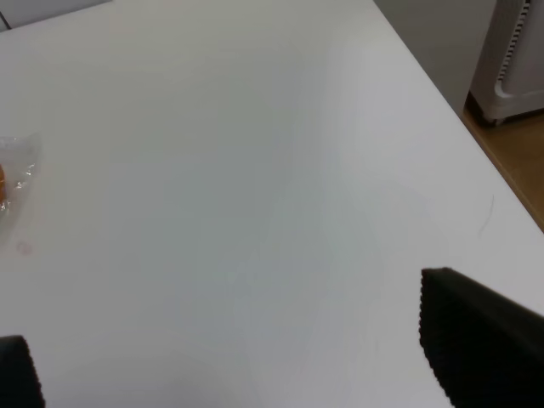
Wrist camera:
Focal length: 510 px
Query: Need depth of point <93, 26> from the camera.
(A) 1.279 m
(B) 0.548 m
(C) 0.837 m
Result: B
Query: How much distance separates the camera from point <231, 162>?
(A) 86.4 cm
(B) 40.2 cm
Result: B
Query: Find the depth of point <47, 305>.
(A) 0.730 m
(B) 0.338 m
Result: B
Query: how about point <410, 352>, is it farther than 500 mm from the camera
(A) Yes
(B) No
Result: B
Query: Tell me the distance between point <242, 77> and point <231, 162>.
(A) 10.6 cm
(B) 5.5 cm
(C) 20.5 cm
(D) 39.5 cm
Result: A
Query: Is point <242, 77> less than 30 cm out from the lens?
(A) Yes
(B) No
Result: B
